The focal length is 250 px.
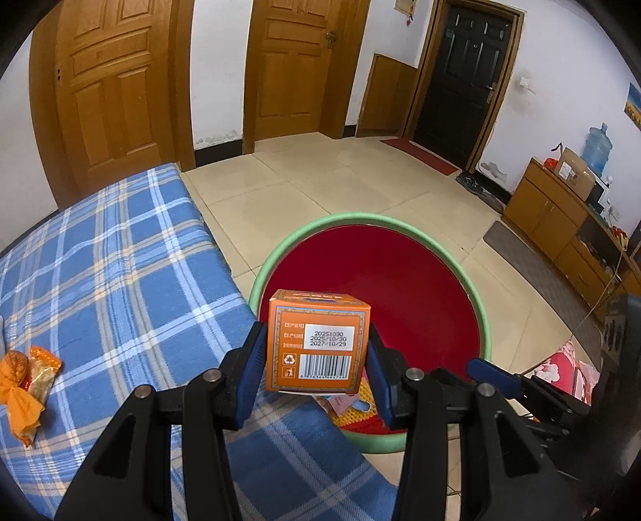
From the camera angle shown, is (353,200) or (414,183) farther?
(414,183)

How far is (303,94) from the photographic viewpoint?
1677 mm

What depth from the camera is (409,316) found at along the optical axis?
33.8 cm

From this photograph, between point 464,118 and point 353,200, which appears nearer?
point 353,200

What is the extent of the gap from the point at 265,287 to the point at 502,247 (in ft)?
5.317

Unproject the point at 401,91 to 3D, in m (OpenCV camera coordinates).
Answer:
(0.853, -1.770, 1.952)

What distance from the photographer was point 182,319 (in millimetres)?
156

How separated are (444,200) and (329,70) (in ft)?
4.702

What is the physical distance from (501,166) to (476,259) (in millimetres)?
1338

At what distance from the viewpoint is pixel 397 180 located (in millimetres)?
1601

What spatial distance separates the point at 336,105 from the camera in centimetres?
179.7

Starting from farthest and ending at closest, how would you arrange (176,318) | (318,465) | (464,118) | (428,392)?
1. (464,118)
2. (176,318)
3. (318,465)
4. (428,392)

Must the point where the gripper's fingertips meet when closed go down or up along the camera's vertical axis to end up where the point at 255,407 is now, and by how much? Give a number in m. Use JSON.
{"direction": "down", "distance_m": 0.051}

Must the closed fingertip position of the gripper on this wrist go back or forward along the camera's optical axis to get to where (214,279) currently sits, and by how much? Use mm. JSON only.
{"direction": "forward", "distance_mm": 53}

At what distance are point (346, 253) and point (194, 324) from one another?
0.201 metres

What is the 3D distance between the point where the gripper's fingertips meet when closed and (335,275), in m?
0.200

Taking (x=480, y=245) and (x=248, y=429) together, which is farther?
(x=480, y=245)

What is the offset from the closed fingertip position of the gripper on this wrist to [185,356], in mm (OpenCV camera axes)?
(-87, 26, 9)

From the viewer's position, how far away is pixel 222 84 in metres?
1.080

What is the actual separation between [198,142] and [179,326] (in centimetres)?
151.4

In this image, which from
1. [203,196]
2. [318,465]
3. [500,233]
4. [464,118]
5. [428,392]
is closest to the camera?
[428,392]

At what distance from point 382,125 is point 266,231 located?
1.948 metres

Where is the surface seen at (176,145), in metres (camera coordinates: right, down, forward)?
(-0.917, -0.777, 1.274)

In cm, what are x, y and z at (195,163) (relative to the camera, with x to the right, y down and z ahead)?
(-78.6, -65.3, 135.1)

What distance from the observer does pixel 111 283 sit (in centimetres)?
16.1

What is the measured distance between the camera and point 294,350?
9.7 cm

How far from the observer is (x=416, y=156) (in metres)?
2.061
